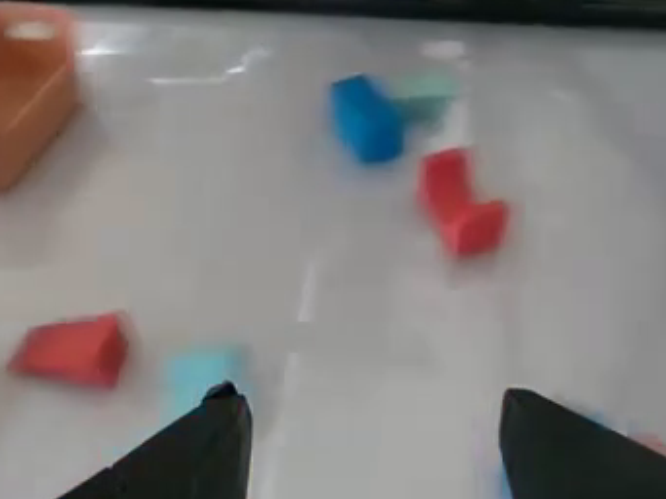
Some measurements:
Operator: will need to grip the red block at pixel (73, 353), how wide is it
I need it in m.
Robot: 0.033
Operator: Determine the length of the red block at pixel (73, 353). I need it in m.
Robot: 0.060
Operator: So how far away from us is the red block at pixel (73, 353) in this picture (m)?
Robot: 0.305
